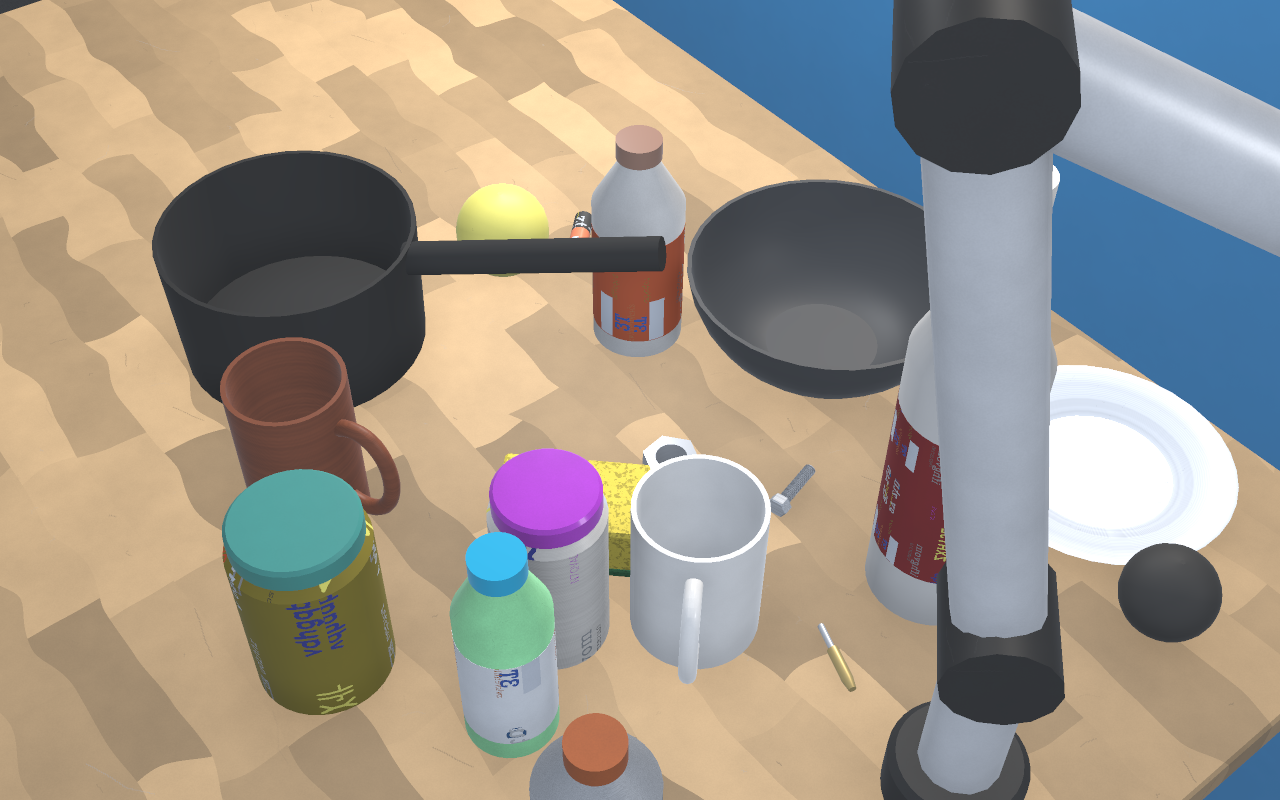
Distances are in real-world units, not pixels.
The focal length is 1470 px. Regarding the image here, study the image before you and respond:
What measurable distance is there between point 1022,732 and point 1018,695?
0.534ft

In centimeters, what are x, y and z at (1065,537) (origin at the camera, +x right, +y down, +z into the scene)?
(25.9, 8.4, 89.4)

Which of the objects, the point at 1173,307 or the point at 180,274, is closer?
the point at 180,274

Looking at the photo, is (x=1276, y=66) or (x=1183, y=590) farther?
(x=1276, y=66)

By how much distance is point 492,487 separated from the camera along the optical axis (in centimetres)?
76.9

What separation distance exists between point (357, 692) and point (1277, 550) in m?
0.560

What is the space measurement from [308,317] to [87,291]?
0.246 metres

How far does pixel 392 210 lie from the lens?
1.018m

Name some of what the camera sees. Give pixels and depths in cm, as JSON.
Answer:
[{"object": "bolt", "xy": [790, 491], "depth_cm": 92.1}, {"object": "mug", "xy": [312, 439], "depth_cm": 83.3}]

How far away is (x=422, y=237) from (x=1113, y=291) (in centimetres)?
62.2

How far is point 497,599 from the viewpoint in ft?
2.350

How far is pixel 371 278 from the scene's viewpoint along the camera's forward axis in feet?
3.494

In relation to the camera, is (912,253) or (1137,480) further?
(912,253)

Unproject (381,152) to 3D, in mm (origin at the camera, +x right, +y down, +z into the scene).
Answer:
(-207, -198, 1176)

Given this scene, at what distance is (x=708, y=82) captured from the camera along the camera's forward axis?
1.249 m

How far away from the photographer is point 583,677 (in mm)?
836

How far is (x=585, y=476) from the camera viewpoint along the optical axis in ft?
2.540

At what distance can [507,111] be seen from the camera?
3.992ft
